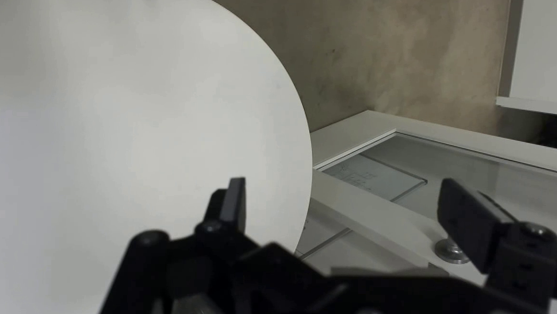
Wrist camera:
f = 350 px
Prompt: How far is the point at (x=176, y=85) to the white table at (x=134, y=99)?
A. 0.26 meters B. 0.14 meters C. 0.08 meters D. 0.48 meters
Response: C

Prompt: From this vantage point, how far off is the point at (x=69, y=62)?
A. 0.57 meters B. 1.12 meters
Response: A

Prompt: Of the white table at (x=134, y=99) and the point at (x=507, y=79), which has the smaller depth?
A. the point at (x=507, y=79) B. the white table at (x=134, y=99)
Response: B

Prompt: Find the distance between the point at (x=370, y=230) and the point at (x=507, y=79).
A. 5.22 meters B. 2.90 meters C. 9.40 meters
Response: B

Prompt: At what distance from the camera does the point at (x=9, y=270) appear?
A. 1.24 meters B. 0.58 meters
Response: B

